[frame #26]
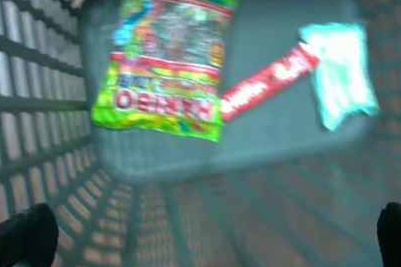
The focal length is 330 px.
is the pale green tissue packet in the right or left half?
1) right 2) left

1

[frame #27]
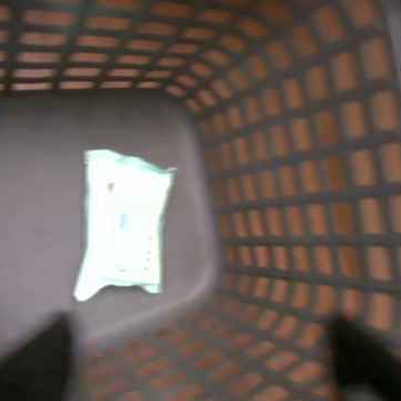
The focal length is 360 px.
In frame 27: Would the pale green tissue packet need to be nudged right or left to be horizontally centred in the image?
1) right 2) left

1

